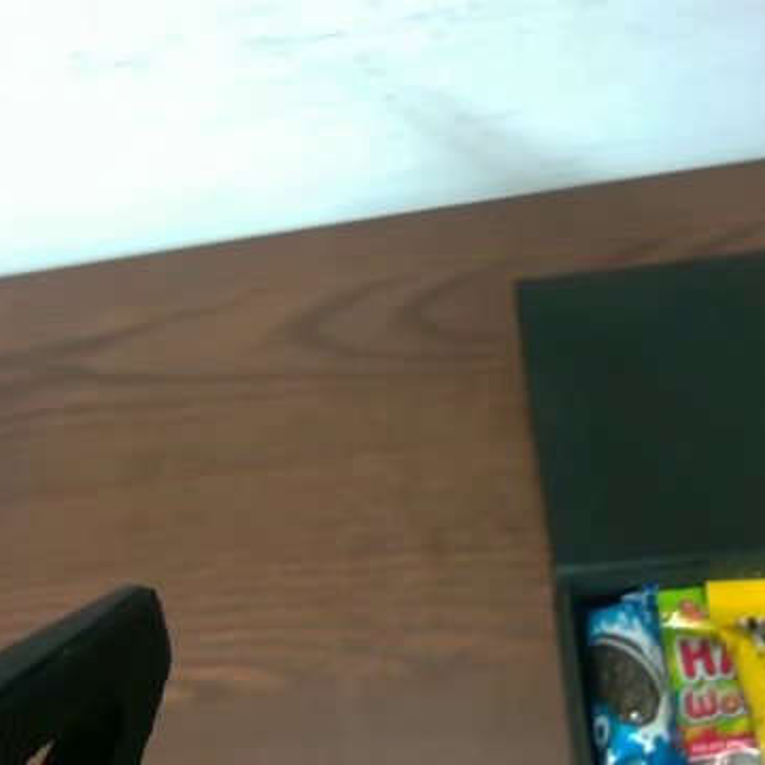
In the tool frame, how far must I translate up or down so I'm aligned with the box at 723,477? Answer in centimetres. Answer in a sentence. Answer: Go 14.7 cm down.
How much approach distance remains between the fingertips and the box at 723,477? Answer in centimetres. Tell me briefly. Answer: Approx. 25.6 cm.
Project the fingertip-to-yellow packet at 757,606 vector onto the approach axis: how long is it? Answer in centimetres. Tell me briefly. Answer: 21.0 cm from the fingertips.
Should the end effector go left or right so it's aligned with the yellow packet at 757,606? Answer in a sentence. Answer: The answer is right.
